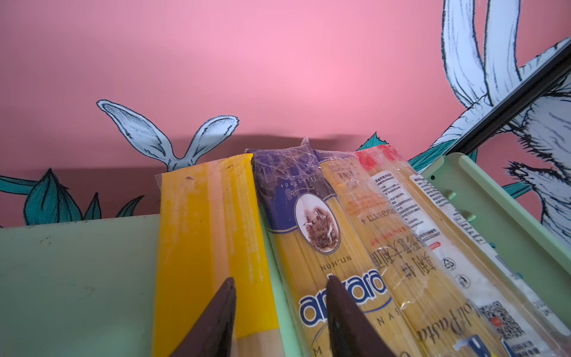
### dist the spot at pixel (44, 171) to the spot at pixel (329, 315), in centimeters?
Approx. 38.8 cm

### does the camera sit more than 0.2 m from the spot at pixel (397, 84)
Yes

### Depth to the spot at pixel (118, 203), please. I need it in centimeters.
Approx. 34.9 cm

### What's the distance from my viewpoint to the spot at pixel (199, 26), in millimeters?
Approx. 212 mm

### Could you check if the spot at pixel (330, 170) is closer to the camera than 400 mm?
Yes

